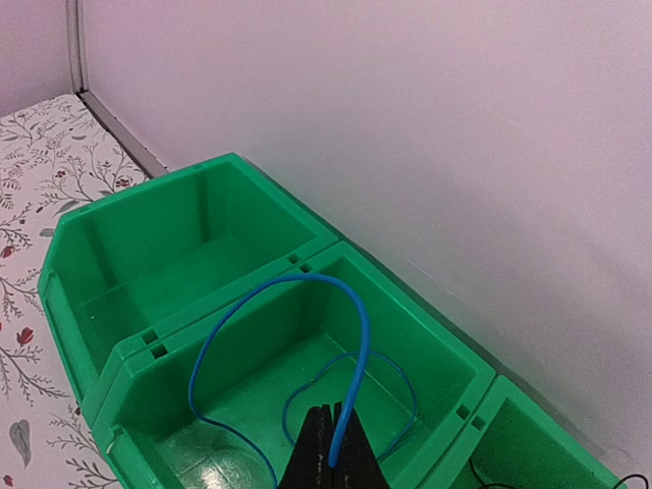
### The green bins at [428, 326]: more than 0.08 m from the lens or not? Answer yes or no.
yes

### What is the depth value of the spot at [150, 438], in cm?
16.6

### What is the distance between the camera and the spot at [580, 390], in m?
0.154

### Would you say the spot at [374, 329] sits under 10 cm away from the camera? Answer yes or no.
no

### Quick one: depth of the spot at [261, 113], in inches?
9.4

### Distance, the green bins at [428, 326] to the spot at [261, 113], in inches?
7.2

